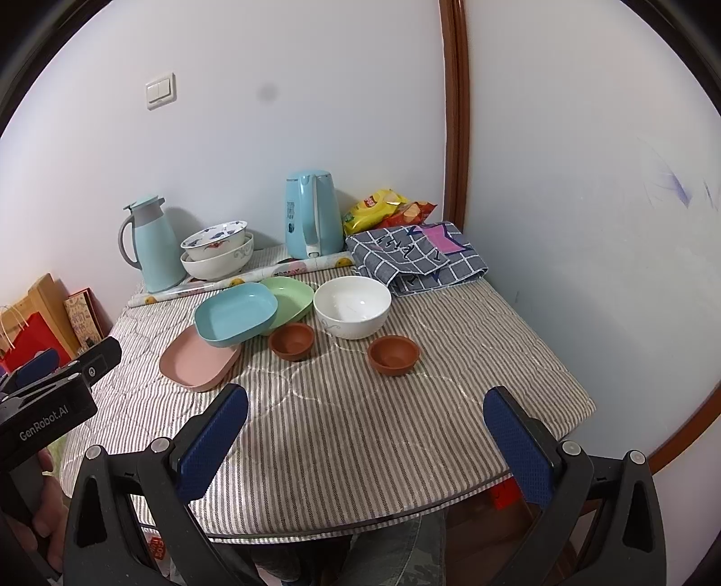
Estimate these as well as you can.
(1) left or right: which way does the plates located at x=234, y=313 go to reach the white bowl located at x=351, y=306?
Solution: right
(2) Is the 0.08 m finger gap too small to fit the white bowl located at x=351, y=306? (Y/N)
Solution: Y
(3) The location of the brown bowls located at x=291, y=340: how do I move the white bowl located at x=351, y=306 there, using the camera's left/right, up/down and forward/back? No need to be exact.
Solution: left 0.09 m, down 0.05 m and back 0.05 m
